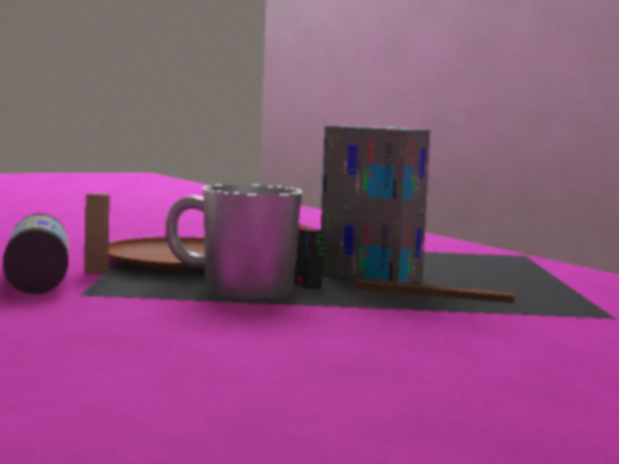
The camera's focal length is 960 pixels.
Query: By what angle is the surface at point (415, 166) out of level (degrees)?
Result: 90°
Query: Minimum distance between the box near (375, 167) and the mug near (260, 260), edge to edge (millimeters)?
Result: 51mm
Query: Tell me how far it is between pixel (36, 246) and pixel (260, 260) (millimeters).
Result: 150mm
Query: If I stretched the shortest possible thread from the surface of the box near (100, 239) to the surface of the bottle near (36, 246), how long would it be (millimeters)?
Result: 11mm
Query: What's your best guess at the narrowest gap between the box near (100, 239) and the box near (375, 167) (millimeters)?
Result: 163mm
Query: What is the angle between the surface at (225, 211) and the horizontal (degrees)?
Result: 87°
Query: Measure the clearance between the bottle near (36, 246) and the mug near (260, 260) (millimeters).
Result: 69mm
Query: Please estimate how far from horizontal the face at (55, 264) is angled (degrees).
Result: 90°
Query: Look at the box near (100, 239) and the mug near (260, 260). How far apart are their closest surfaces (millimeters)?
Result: 51mm
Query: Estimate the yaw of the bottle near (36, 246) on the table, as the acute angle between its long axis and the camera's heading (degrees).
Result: 15°
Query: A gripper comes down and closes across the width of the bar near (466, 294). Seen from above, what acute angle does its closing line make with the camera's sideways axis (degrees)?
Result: 76°
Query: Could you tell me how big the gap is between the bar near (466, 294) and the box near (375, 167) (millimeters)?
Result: 7mm
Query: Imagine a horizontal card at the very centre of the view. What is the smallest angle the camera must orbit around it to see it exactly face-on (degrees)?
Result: 82°
